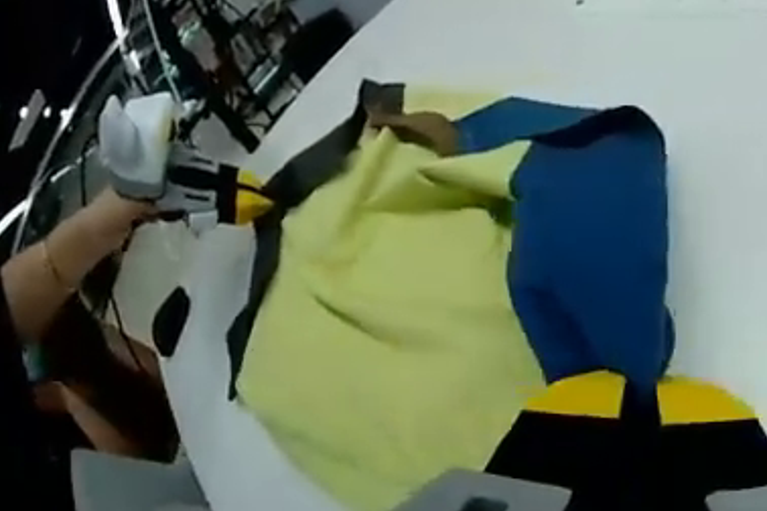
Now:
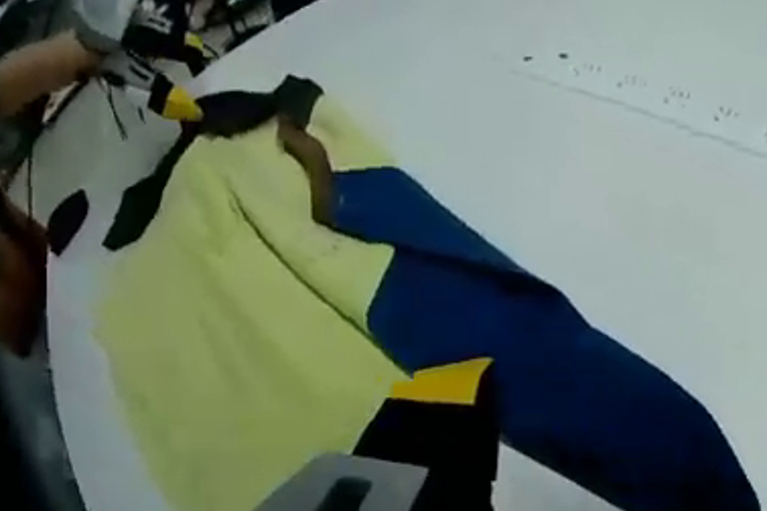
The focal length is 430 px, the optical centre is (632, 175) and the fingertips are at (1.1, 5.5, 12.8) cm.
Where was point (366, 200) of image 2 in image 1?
[492, 127]
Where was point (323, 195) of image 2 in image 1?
[450, 141]
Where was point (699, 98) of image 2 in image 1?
out of view
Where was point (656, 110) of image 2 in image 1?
[717, 8]
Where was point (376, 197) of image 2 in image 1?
[501, 122]
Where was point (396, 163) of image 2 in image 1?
[512, 94]
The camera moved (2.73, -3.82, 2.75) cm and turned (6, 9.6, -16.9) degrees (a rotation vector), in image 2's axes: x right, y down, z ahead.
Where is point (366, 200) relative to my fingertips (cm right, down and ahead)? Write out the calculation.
Match in image 1: (492, 127)
Lens distortion: too large to triangulate
Estimated depth ≈ 22.9 cm
Right of the camera ≈ -16.5 cm
Down from the camera ≈ 1.5 cm
From the fingertips = (right, down, depth) - fingertips = (-16.5, 1.5, 22.9) - (1.1, 5.5, 12.8) = (-17.6, -4.0, 10.1) cm
Is that point where the fingertips would close? no
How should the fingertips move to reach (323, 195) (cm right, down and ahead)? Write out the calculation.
Match in image 1: (450, 141)
Lens distortion: too large to triangulate
Estimated depth ≈ 22.5 cm
Right of the camera ≈ -19.9 cm
Down from the camera ≈ 1.3 cm
From the fingertips = (right, down, depth) - fingertips = (-19.9, 1.3, 22.5) - (1.1, 5.5, 12.8) = (-21.0, -4.2, 9.7) cm
Is that point where the fingertips would close? no
